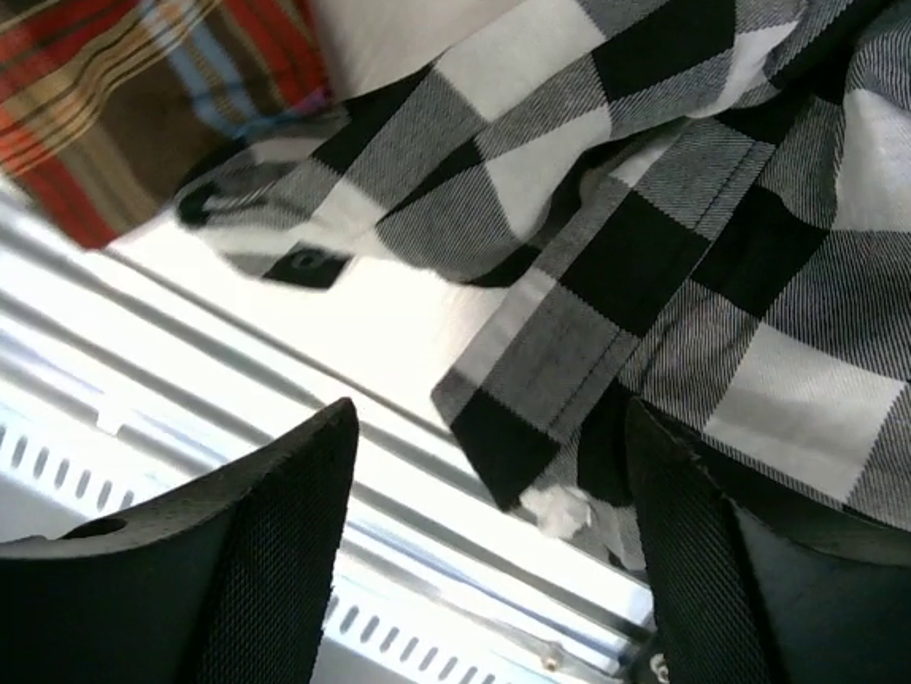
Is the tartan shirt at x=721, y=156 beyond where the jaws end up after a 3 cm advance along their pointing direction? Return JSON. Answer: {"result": true}
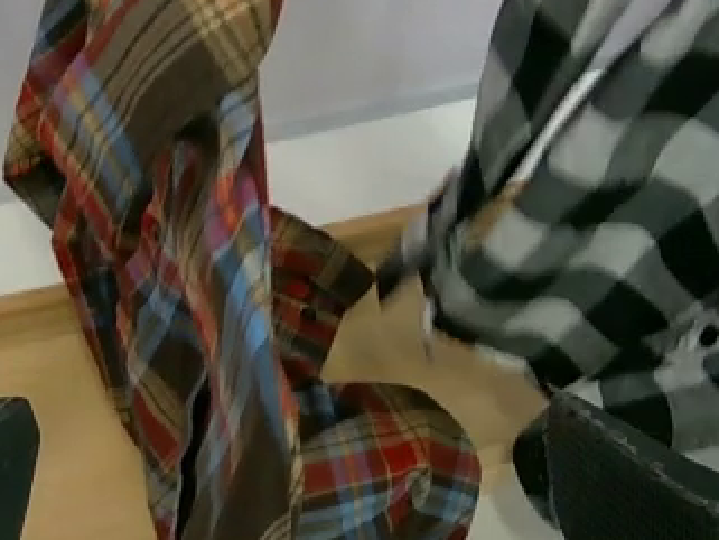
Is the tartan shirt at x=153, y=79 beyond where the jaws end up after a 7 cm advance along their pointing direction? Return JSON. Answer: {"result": true}
